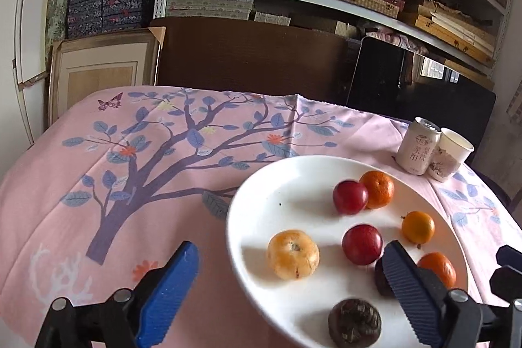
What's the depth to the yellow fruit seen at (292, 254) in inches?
7.3 in
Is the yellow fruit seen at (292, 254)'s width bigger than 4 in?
no
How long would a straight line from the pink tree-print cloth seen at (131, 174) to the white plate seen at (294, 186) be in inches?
8.0 in
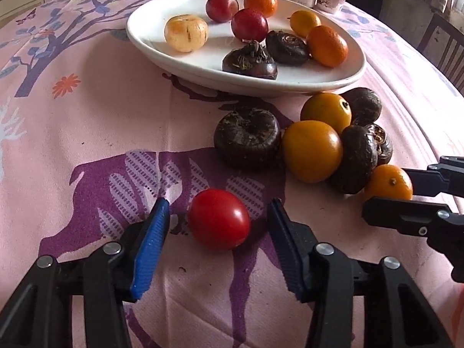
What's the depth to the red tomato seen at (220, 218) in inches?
3.9 in
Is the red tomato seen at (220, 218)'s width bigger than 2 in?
no
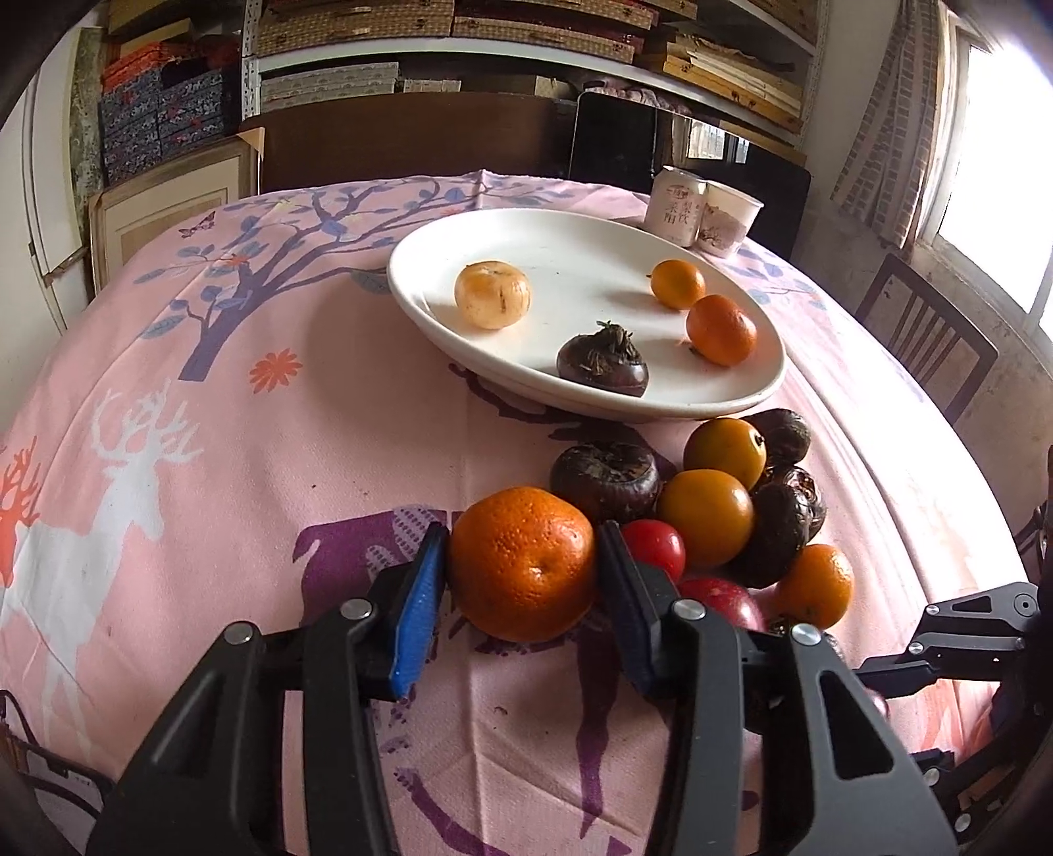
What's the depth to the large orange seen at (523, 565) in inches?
3.9 in
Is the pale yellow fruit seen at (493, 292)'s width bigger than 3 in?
no
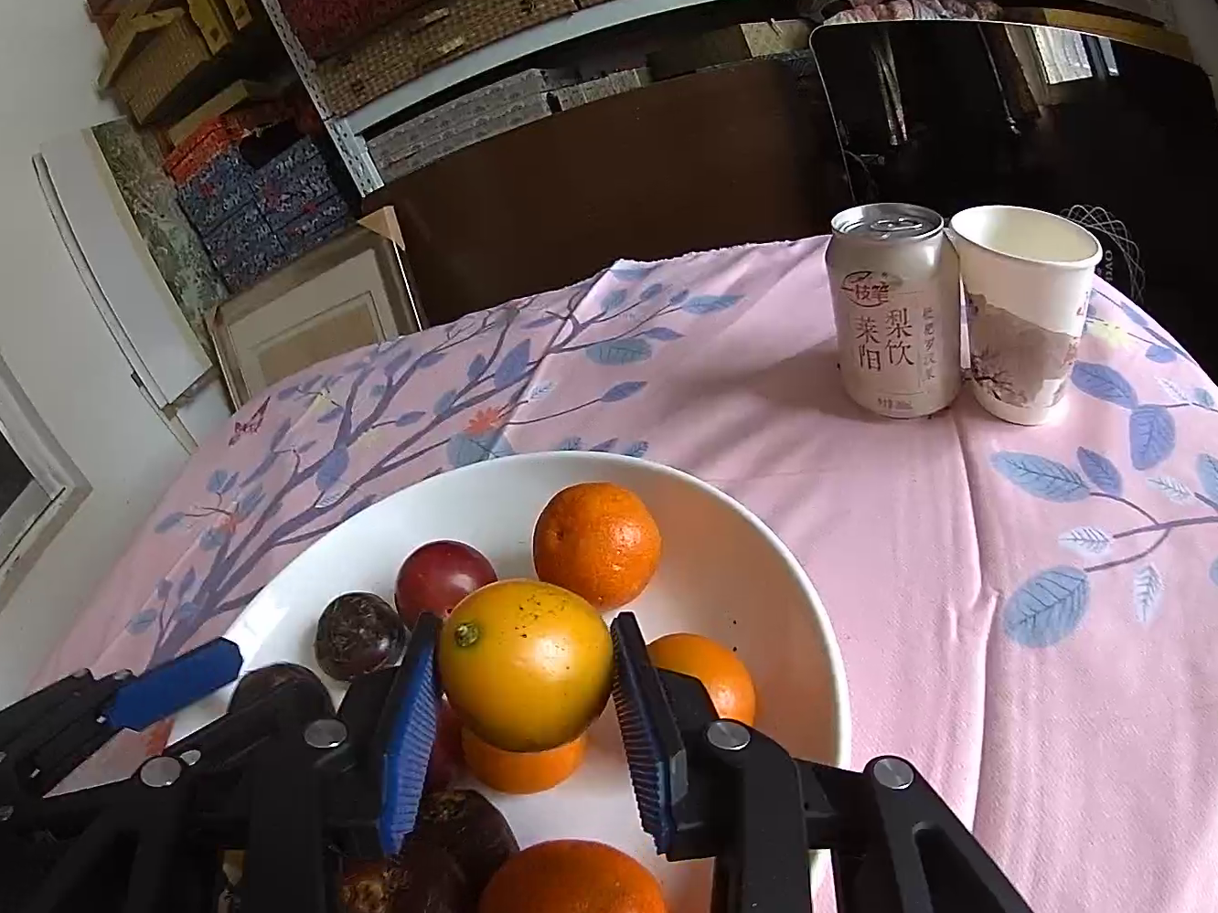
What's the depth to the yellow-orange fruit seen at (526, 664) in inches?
3.9 in
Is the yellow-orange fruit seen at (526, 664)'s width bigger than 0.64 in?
yes
